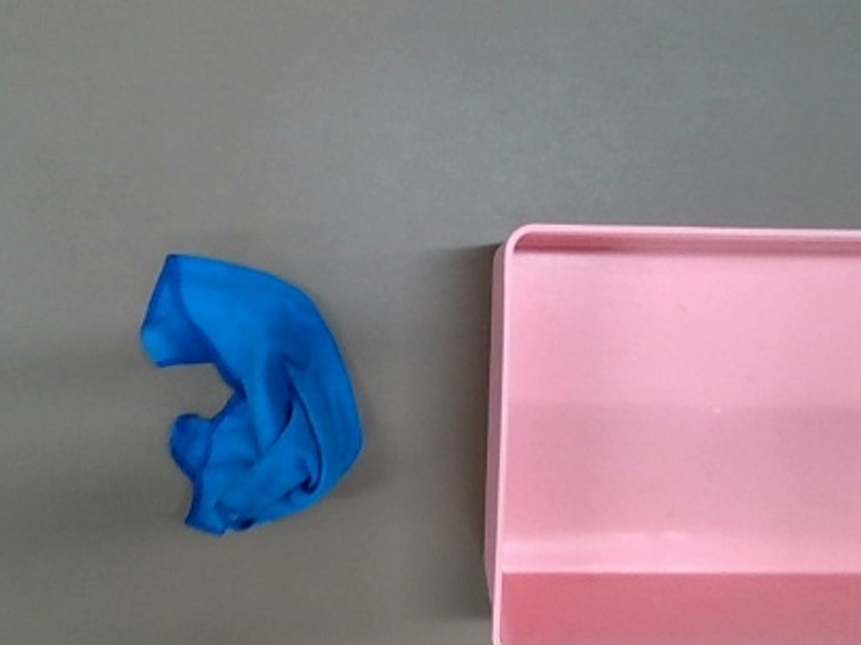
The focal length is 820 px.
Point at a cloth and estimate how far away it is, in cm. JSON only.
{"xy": [267, 459], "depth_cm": 49.5}
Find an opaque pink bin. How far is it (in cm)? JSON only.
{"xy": [767, 438], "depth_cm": 53.3}
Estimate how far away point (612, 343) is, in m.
0.522
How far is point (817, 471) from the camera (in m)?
0.538
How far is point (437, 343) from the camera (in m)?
0.525
